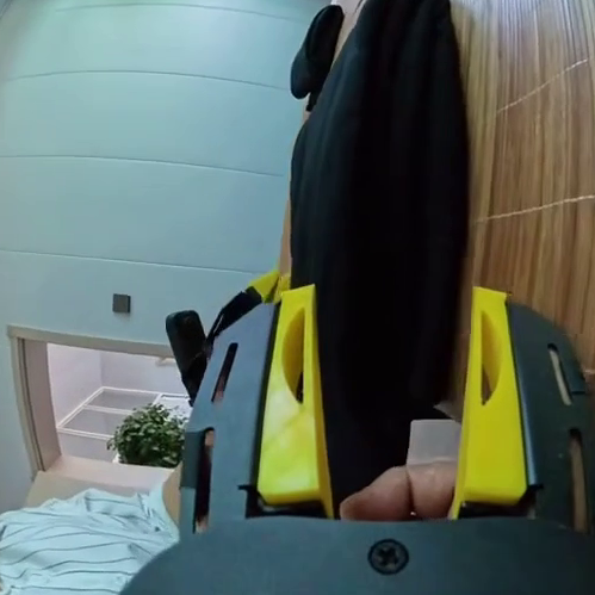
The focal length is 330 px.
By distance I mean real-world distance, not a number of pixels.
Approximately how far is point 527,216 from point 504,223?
0.057ft

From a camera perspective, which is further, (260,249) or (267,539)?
(260,249)

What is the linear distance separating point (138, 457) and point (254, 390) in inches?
123.82

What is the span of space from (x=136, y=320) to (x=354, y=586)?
2165 mm

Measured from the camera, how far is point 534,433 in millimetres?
57

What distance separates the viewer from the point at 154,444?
8.764 feet

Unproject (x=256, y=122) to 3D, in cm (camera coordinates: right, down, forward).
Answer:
(-30.2, -107.1, 195.1)

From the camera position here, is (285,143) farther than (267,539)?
Yes

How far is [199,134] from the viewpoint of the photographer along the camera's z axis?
1910 millimetres

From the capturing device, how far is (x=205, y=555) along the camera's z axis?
49 mm

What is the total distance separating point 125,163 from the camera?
186.3cm

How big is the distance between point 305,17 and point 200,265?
183.1cm

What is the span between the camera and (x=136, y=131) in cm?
185.2

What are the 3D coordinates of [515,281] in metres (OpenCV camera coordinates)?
(0.110, -0.009, 0.144)

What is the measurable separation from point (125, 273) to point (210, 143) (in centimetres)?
90.3

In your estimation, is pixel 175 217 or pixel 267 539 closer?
pixel 267 539

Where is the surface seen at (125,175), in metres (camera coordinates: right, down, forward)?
(-1.069, -0.707, 1.871)

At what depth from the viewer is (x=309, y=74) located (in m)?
1.03

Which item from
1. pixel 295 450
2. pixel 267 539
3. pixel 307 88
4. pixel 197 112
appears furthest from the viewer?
pixel 197 112

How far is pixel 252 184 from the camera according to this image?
6.522ft

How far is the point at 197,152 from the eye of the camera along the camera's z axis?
75.62 inches

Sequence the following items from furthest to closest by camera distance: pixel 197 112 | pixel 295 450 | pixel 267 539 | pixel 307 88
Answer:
pixel 197 112
pixel 307 88
pixel 295 450
pixel 267 539

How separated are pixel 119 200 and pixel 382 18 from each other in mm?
2031
